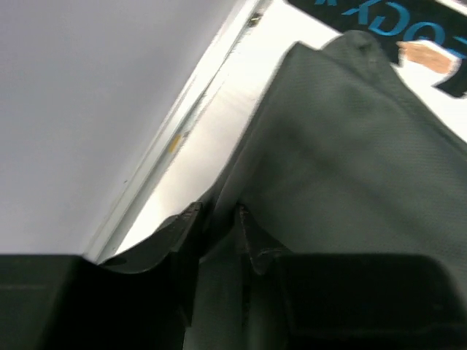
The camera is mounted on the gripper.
finger-to-black label at x=380, y=18 gap:
12.8 cm
